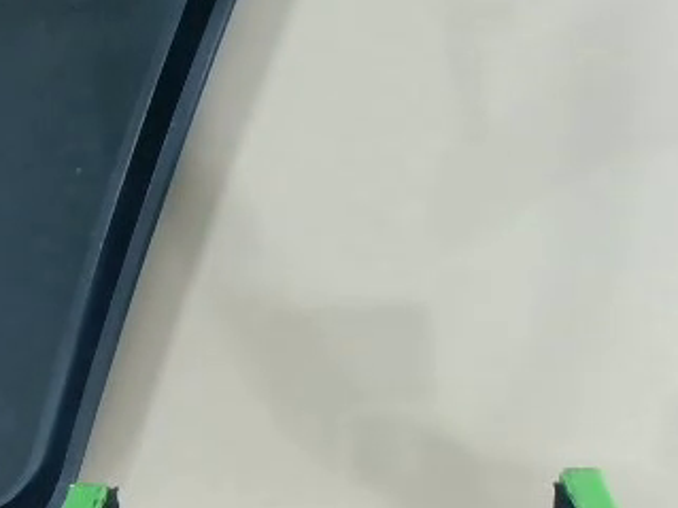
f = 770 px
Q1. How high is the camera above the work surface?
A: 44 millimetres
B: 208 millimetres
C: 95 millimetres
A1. B

